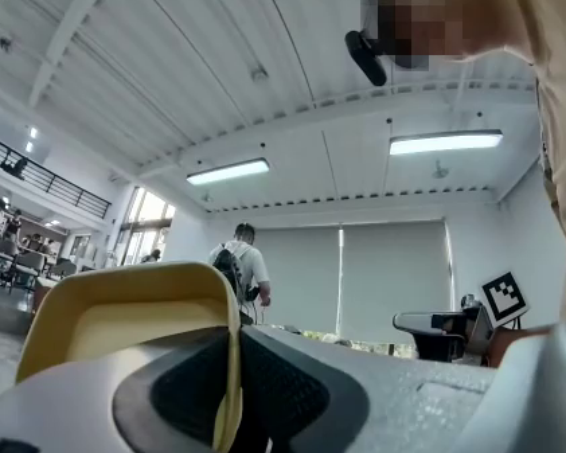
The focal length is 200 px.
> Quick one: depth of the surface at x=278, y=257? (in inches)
160.8 inches
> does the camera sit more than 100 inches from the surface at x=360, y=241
Yes
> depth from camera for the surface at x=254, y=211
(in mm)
4226 millimeters
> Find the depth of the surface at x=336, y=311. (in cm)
346.8 centimeters
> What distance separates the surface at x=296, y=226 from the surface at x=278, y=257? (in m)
0.708 meters
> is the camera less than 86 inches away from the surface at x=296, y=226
No
